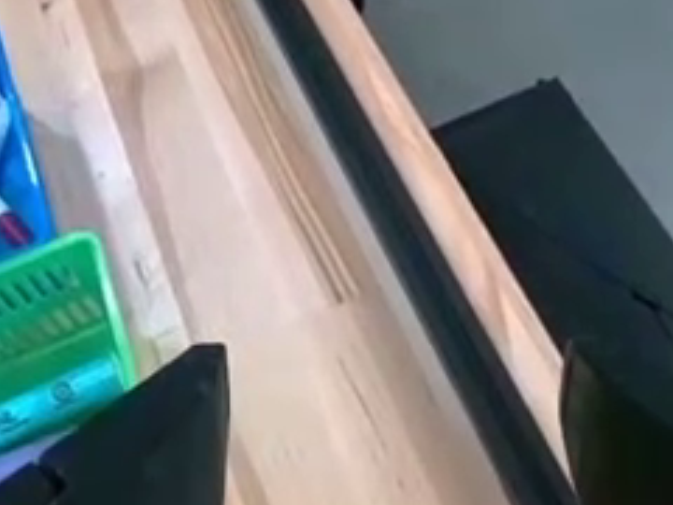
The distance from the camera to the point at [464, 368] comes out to 37 cm.
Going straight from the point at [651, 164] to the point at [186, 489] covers 139 cm.
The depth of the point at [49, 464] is 7 cm.
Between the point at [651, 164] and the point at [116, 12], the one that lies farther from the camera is the point at [651, 164].
